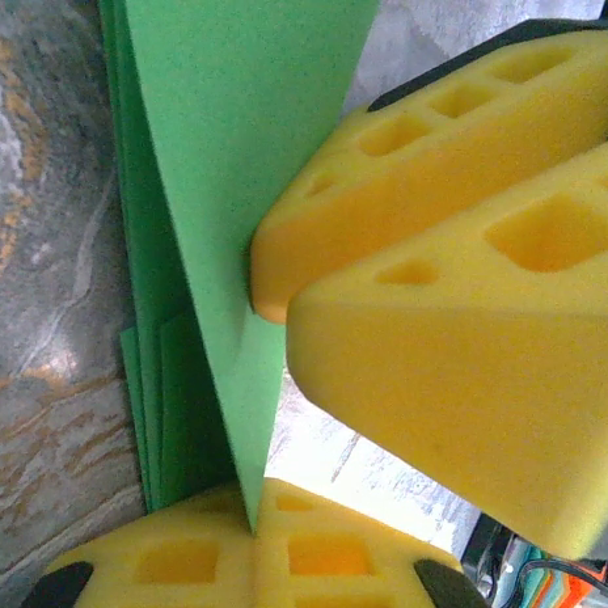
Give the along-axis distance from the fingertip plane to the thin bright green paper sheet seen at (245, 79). The remaining forward travel before the fingers are even with the thin bright green paper sheet seen at (245, 79) is 0.7 cm.
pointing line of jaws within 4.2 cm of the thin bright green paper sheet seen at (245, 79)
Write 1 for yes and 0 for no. 0
